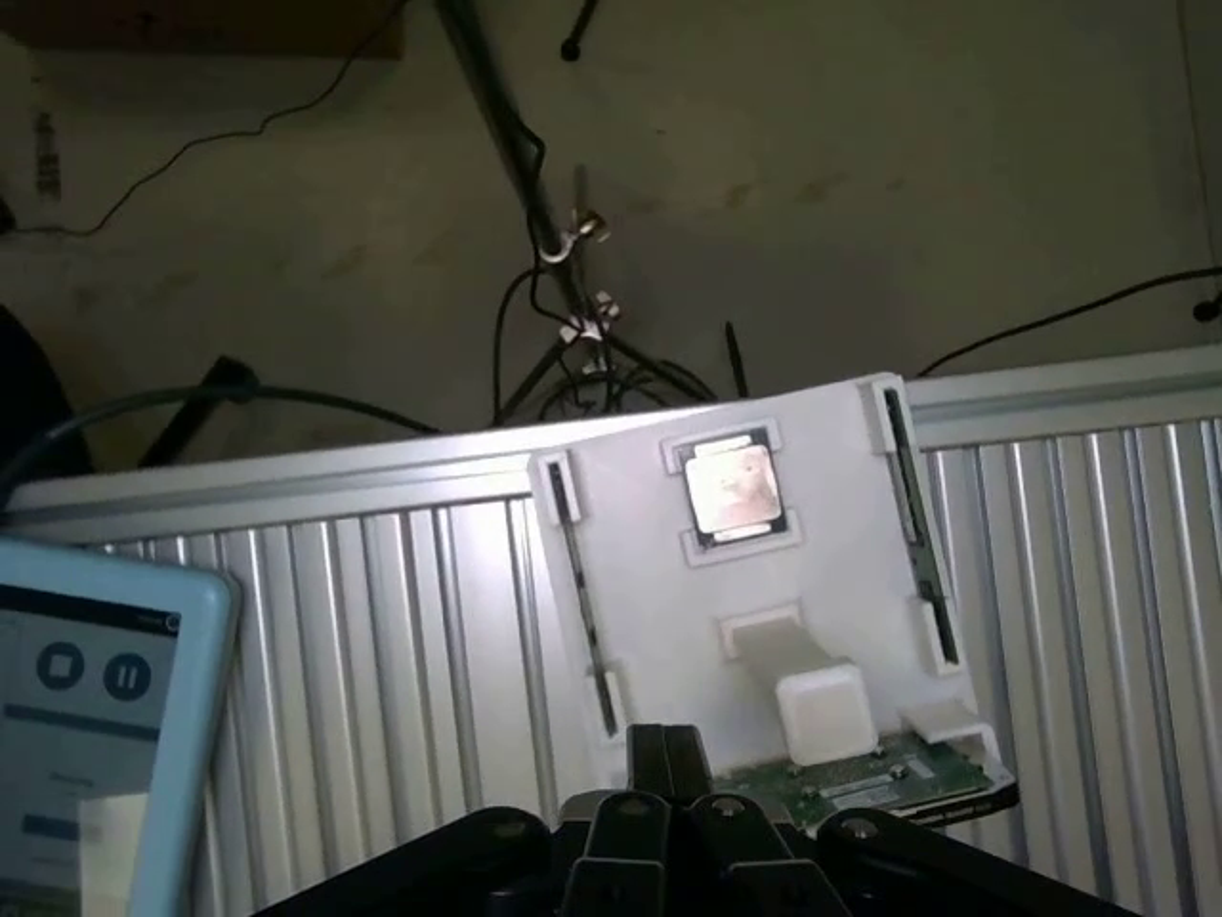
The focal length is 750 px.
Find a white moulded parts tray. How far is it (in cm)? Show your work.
Location: (745, 554)
Edge pixels: (574, 678), (941, 588)
Size in the image = sqrt((941 - 574)**2 + (678 - 588)**2) = 378 px
Actual size ~ 18.7 cm
Depth = focal length * actual size / size in the image = 750 * 18.7 / 378 = 37.1 cm
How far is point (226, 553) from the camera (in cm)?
40.2
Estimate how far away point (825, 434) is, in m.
0.38
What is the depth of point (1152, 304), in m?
1.22
